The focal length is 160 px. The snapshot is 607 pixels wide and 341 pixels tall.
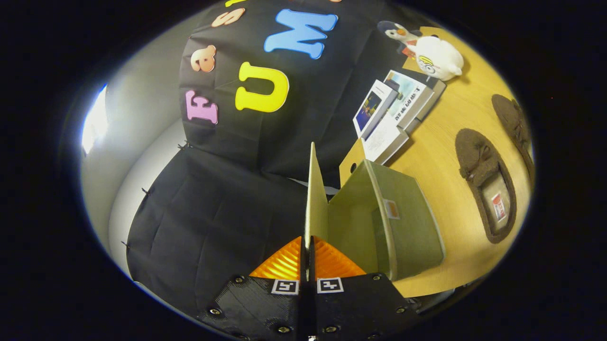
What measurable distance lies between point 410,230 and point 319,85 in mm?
753

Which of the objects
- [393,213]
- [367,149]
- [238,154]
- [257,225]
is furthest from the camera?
[238,154]

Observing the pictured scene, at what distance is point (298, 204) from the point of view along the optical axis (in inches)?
38.83

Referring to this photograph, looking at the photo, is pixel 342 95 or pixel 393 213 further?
pixel 342 95

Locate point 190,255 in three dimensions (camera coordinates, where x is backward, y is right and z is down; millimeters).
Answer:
(-517, -600, 467)

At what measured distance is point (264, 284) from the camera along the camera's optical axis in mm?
60

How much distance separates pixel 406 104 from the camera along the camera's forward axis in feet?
1.016

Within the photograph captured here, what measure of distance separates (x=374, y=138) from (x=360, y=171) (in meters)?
0.219

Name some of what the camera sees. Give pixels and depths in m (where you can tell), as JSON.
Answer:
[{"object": "olive-green cardboard storage box", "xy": [408, 222], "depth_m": 0.199}, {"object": "light wooden tabletop", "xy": [455, 156]}, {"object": "white plush toy", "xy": [438, 57]}]

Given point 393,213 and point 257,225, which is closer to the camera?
point 393,213

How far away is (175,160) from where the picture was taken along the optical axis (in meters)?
0.861

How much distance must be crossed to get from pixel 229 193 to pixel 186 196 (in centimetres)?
29.1

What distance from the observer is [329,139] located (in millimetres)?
868

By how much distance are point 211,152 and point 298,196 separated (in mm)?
805

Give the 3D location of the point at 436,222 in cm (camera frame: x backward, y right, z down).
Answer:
(-22.8, 26.9, 11.0)

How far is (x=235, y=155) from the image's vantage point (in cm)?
106.3

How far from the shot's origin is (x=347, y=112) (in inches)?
28.33

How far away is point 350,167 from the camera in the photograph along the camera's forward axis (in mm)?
774
